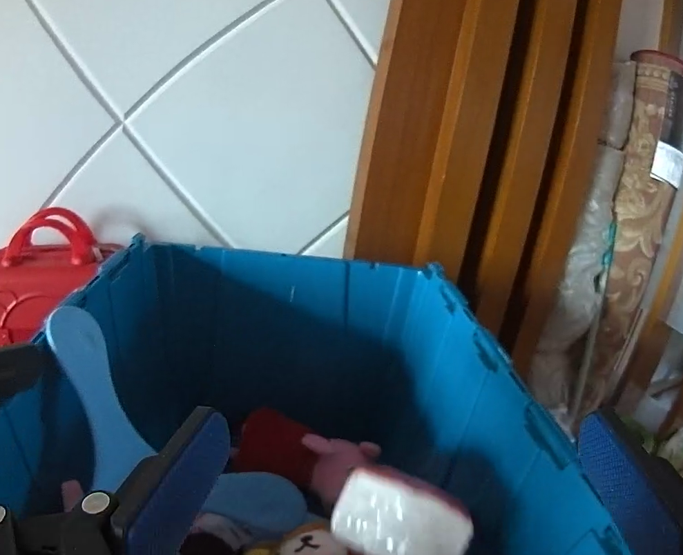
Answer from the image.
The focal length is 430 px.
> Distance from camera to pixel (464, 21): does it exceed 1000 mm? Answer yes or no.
No
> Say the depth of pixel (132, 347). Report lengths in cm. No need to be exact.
~45 cm
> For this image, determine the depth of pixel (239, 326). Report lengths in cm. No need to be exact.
~55 cm
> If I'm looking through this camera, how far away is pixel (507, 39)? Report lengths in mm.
~603 mm
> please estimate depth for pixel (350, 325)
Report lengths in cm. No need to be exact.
~56 cm
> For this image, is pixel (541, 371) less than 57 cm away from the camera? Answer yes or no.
No
